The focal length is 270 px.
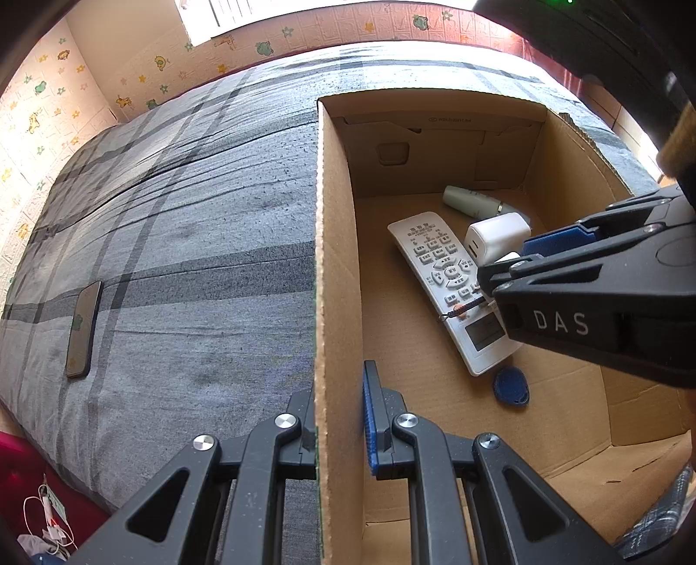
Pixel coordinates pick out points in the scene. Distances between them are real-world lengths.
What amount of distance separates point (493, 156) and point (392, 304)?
0.185 metres

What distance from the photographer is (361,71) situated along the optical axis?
446 mm

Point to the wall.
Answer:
(144,73)

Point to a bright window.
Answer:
(226,13)

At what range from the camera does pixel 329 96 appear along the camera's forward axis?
162mm

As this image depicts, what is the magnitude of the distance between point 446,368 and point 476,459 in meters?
0.116

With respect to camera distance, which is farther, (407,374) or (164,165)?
(164,165)

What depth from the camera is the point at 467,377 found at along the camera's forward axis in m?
0.166

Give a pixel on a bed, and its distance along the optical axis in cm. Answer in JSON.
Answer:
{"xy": [182, 243], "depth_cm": 27.9}

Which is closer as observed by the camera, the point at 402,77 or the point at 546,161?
the point at 546,161

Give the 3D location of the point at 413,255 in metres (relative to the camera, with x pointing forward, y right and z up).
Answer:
(0.190, 0.052, 0.033)

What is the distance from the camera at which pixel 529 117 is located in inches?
6.23

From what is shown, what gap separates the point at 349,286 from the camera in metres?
0.114

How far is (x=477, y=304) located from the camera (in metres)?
0.171

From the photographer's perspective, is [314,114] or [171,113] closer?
[314,114]

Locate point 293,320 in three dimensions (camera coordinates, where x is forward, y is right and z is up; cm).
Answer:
(20.8, -3.9, -1.6)

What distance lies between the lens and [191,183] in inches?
13.48

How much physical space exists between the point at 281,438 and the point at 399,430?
0.037 metres

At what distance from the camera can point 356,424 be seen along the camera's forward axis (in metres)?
0.091

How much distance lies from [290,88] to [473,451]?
66.5cm
